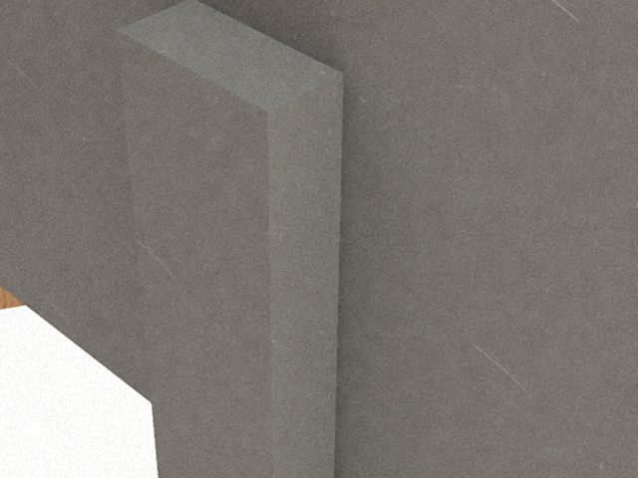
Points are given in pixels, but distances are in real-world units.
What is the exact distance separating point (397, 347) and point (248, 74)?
0.09 meters

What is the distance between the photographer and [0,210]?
0.49m

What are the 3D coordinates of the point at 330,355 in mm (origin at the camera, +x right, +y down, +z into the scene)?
(3, 32, 369)

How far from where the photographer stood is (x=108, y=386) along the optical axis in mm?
636

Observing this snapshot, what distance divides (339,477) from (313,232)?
98 millimetres

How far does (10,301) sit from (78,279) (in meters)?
1.44

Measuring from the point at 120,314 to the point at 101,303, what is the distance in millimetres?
11

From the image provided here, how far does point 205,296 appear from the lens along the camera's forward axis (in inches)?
14.14

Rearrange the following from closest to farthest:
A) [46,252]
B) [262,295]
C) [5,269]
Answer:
[262,295]
[46,252]
[5,269]

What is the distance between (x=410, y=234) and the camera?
1.076 feet

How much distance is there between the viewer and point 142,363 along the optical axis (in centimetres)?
46.5

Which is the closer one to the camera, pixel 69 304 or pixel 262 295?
pixel 262 295

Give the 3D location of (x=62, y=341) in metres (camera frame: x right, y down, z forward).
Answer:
(-0.127, 0.051, 0.662)

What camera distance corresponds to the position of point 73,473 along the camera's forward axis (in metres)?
0.59

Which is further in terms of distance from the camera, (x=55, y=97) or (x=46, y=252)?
(x=46, y=252)

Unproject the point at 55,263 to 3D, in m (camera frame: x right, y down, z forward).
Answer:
(-0.095, 0.009, 0.480)

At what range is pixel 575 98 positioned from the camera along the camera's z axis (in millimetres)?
271

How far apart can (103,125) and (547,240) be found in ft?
0.56

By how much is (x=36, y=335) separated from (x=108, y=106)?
0.28 metres

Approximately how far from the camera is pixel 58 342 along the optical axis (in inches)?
26.03

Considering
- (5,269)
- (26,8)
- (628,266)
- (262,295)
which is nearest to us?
(628,266)

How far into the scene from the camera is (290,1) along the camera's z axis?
1.059ft

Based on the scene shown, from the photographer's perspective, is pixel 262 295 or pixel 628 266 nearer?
pixel 628 266
